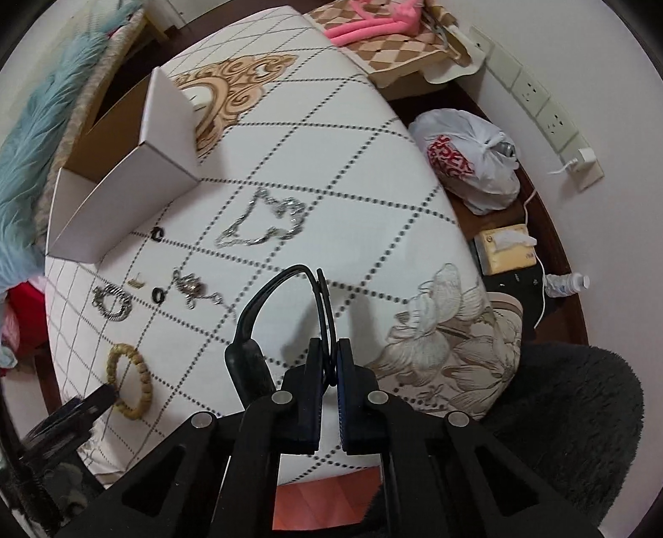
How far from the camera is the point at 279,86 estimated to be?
0.194m

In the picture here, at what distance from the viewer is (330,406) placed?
146 millimetres

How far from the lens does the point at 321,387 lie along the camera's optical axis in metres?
0.082

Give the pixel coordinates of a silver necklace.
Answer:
[263,221]

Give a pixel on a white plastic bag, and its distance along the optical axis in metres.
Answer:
[470, 158], 0.415 metres

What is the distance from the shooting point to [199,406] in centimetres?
15.8

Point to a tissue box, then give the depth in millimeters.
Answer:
(502, 255), 463 millimeters

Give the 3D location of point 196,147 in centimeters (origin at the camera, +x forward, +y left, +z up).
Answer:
(19.7, 12.3, 11.2)

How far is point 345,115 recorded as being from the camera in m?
0.176

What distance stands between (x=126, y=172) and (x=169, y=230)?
66 mm

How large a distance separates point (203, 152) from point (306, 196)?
11.4cm

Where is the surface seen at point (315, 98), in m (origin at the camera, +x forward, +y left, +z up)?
(0.184, 0.013, 0.143)

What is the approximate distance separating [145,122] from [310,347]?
0.585ft

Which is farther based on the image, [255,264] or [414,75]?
[414,75]

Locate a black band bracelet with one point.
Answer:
[284, 297]

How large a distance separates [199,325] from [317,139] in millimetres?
162

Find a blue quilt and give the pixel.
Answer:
(31, 132)

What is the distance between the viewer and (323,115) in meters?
0.179

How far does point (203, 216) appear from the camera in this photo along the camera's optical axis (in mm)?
182

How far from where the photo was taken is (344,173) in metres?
0.167

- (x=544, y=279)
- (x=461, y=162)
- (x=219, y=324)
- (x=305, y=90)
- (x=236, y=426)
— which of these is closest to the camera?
(x=236, y=426)

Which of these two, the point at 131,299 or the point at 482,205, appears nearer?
the point at 131,299
